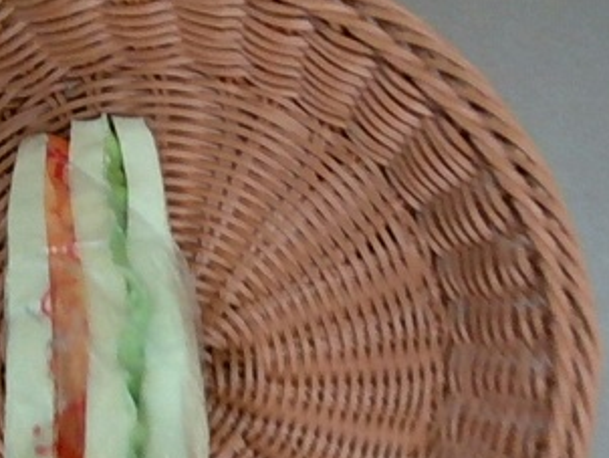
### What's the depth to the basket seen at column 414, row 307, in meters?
It's roughly 0.293 m from the lens.

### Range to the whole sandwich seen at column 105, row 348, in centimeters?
That's 22.1 cm.

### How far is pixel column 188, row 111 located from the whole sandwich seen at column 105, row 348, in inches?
3.9 in

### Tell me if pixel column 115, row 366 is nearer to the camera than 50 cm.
Yep

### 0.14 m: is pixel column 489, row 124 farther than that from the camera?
Yep

